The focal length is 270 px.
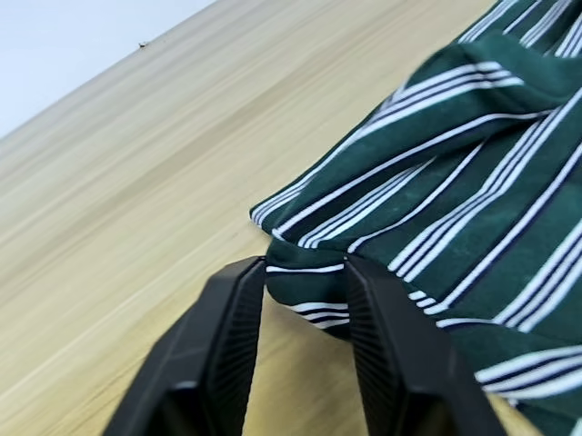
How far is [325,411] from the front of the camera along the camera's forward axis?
0.10 meters

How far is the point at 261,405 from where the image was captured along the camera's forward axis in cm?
10.8

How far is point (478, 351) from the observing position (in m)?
0.09

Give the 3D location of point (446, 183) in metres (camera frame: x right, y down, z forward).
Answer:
(0.067, -0.023, 0.121)

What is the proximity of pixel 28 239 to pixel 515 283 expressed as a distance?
35.3 centimetres

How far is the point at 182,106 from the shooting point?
0.32m

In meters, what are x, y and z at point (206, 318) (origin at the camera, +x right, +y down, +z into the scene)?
(-0.020, 0.019, 0.063)

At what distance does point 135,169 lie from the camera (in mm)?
262

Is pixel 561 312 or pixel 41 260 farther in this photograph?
pixel 41 260

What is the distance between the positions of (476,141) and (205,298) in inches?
5.44

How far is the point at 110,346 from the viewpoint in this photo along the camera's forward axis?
5.76 inches

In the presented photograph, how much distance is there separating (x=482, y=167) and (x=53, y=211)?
0.35 metres

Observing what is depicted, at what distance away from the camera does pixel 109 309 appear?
0.16 m

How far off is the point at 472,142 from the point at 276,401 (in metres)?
0.14

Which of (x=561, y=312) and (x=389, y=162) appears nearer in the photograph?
(x=561, y=312)

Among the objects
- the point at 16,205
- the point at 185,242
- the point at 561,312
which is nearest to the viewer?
the point at 561,312

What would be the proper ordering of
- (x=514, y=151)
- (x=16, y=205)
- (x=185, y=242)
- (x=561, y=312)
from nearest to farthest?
(x=561, y=312) < (x=514, y=151) < (x=185, y=242) < (x=16, y=205)

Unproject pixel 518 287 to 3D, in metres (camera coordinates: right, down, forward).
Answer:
(0.084, 0.019, 0.103)

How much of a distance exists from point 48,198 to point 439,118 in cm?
36.1

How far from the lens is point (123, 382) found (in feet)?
0.43

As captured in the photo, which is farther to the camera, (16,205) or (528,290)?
(16,205)

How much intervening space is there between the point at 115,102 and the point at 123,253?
1.133ft

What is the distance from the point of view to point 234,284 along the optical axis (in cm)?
7.2
